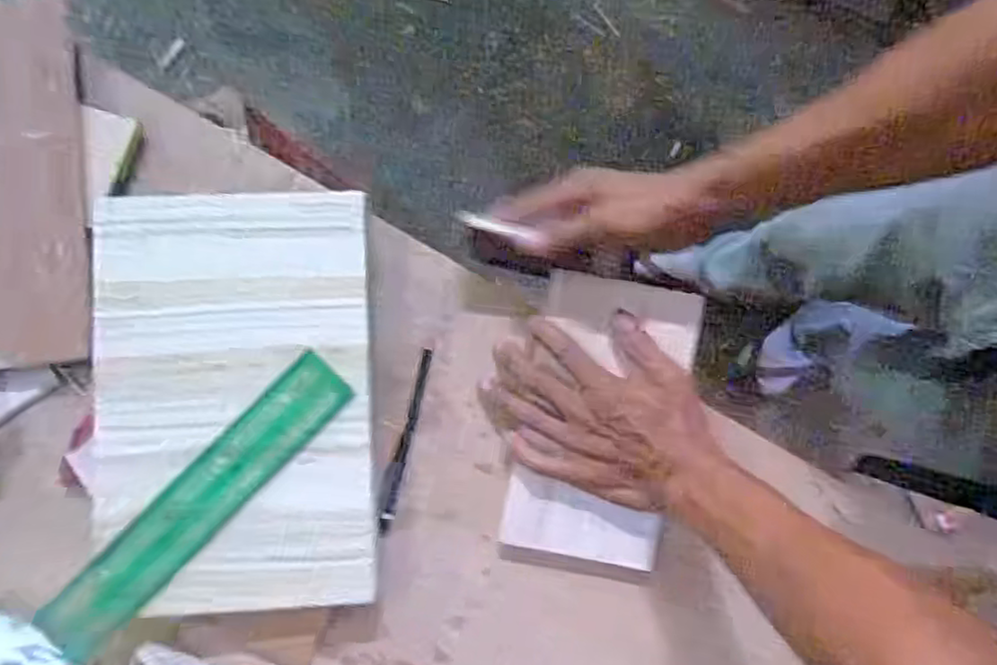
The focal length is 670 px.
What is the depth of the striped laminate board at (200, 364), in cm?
47.3
